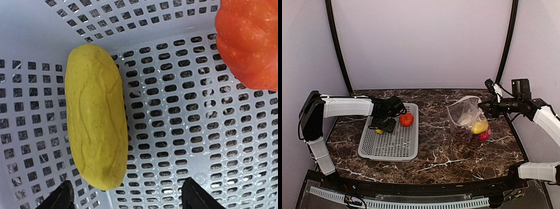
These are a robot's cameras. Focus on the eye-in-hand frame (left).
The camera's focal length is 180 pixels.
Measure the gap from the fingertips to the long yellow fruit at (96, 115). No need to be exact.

Approx. 5 centimeters

